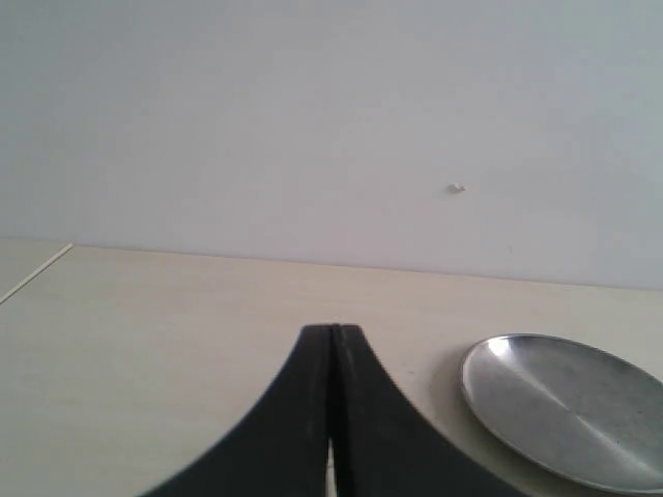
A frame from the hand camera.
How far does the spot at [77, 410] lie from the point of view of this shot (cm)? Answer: 41.9 cm
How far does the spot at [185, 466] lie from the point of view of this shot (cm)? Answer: 37.5 cm
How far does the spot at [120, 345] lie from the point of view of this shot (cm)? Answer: 50.4 cm
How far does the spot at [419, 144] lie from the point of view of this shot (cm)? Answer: 63.6 cm
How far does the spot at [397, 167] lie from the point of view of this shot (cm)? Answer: 64.9 cm
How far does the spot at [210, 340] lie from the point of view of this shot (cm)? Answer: 52.2 cm
